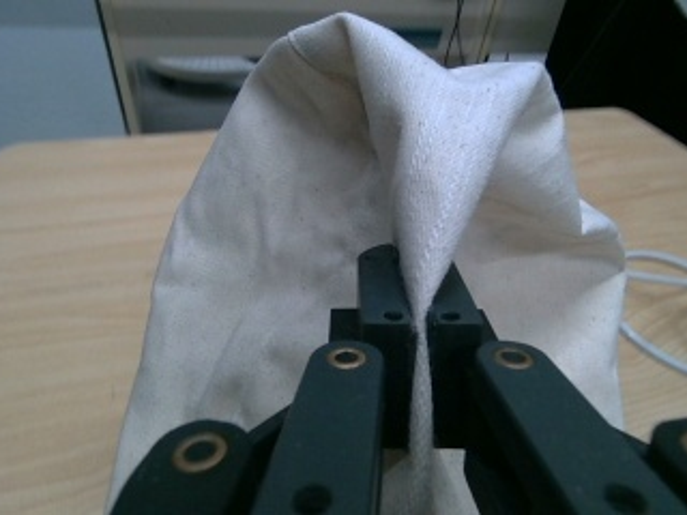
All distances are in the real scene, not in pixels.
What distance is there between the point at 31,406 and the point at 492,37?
5.841 feet

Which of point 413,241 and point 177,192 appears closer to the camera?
point 413,241

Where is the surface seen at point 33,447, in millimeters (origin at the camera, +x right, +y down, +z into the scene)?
(-163, 100, 247)

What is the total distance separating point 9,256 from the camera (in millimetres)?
344

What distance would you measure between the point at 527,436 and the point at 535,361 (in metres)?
0.018

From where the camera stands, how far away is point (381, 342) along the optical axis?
3.18 inches

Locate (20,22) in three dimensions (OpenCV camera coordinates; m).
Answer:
(-0.784, -0.571, 1.139)

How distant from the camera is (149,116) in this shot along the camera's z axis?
169.8 cm

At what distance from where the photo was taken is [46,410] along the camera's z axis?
0.262m

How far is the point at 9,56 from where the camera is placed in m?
1.175

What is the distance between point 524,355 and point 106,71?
147.0 centimetres

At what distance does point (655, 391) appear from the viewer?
31.4cm

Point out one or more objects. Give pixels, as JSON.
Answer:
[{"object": "bag", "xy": [381, 215]}]

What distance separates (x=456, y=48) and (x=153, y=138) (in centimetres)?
141.2

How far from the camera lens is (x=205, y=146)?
0.480m

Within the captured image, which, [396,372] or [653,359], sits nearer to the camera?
[396,372]

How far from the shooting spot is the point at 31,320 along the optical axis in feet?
1.001

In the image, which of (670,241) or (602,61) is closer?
(670,241)
